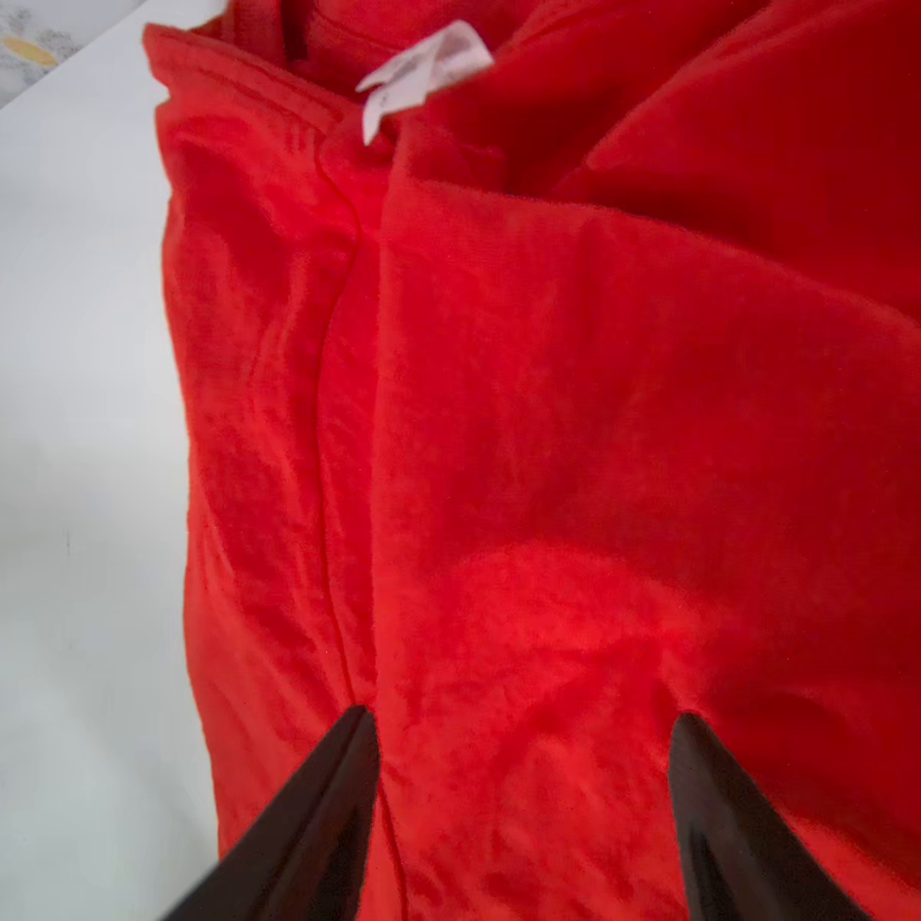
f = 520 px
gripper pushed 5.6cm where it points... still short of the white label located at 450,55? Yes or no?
Yes

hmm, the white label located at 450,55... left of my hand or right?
left

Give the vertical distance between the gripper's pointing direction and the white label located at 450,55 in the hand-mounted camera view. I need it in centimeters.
Estimate: 11.0cm up.

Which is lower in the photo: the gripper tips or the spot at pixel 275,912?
In the photo, the spot at pixel 275,912 appears lower than the gripper tips.

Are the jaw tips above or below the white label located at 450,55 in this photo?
The jaw tips appear below the white label located at 450,55 in the photo.

